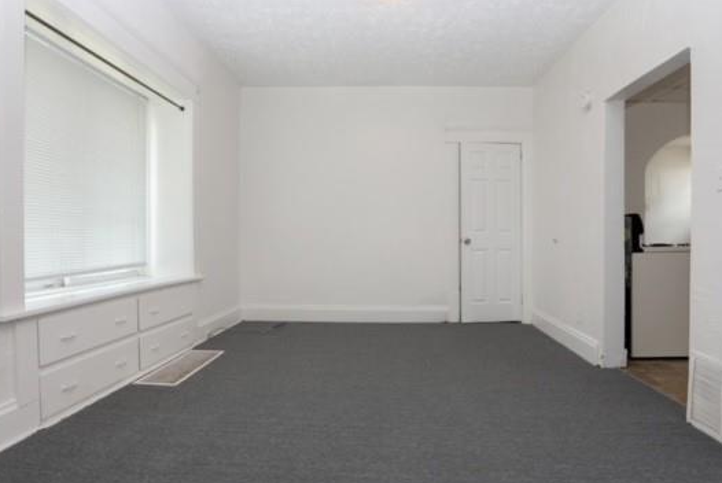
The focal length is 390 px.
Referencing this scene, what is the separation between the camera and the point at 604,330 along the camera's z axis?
114 inches

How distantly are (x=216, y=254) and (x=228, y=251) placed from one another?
0.31 m

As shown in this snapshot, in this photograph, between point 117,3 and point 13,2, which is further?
point 117,3

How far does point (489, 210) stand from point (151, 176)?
3.50 meters

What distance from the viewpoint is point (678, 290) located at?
308 centimetres

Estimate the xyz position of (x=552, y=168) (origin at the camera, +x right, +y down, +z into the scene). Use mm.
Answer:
(1965, -750, 3958)

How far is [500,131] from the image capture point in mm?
4564

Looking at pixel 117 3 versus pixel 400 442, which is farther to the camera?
pixel 117 3

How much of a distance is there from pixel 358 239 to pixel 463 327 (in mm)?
1555

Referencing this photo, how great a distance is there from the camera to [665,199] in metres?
4.17

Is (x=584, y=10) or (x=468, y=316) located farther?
(x=468, y=316)

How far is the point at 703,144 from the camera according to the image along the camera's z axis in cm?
195

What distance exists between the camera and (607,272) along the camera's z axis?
291 cm

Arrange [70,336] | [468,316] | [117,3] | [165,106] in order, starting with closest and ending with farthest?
[70,336], [117,3], [165,106], [468,316]

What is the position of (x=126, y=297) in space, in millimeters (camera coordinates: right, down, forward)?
(-1535, 368, 2666)

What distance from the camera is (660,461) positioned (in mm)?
1616

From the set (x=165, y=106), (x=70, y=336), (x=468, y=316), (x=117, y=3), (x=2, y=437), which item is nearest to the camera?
(x=2, y=437)

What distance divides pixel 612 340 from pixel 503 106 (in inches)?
114

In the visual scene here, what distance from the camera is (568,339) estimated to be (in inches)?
136

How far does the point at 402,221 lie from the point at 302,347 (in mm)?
1910

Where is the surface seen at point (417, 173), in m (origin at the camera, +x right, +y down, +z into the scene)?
(0.68, -0.80, 4.62)

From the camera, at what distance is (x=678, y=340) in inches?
121

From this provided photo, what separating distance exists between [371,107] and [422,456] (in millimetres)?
3882
